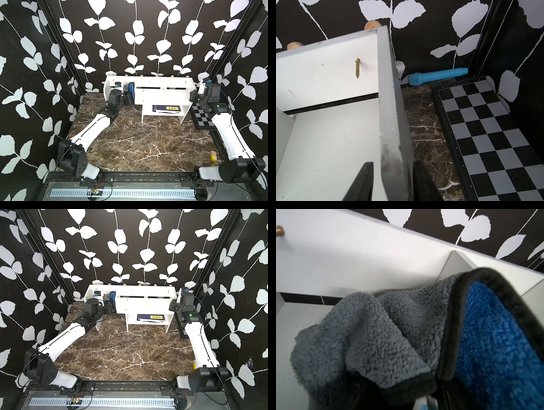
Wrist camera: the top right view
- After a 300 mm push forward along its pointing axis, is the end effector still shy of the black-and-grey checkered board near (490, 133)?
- no
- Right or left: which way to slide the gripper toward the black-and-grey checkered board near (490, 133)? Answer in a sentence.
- To grasp the black-and-grey checkered board near (490, 133), the jaws have to slide right.
